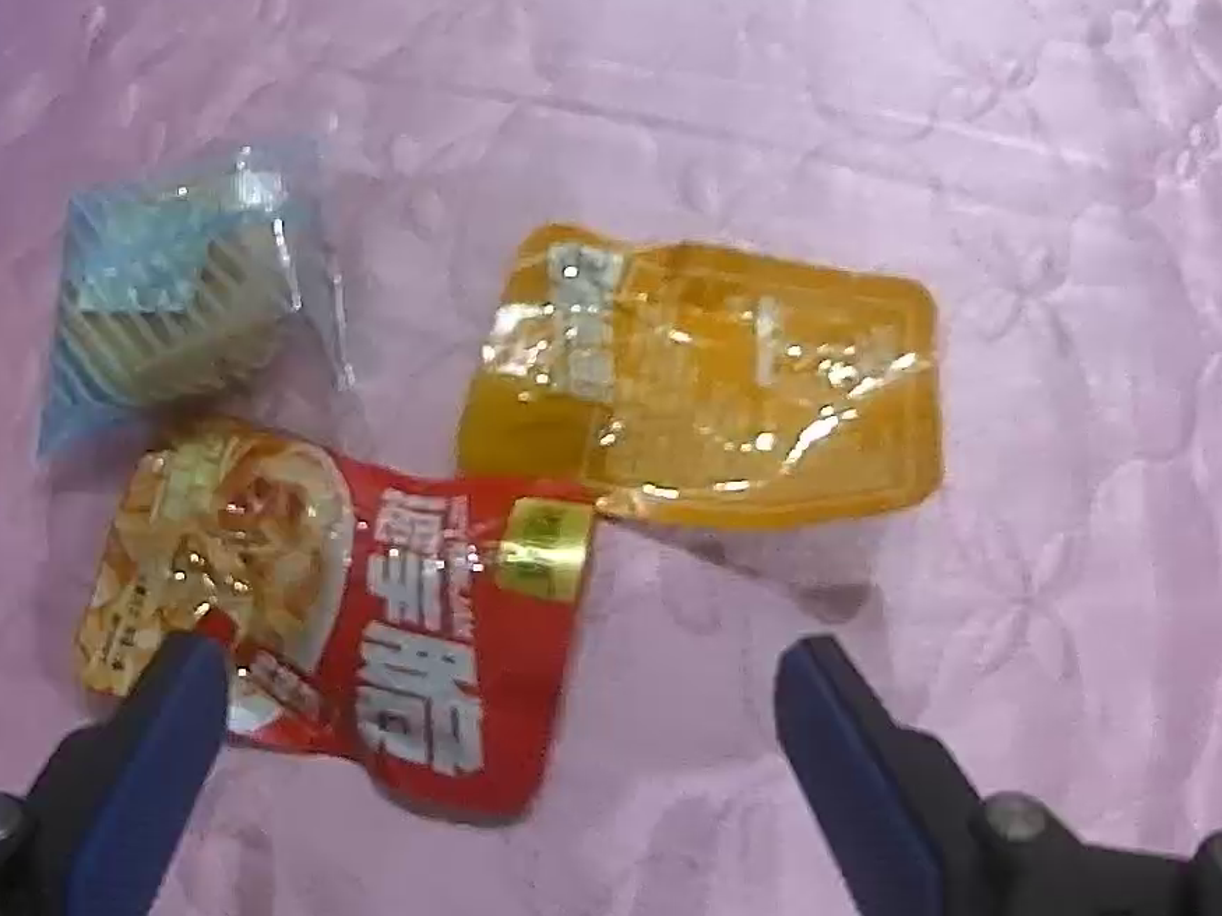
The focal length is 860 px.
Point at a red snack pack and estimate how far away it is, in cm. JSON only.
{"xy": [398, 616], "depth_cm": 14.1}
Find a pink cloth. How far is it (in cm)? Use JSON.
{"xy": [1151, 307], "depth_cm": 16.6}
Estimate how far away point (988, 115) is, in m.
0.195
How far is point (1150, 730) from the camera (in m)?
0.125
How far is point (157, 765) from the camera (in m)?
0.087
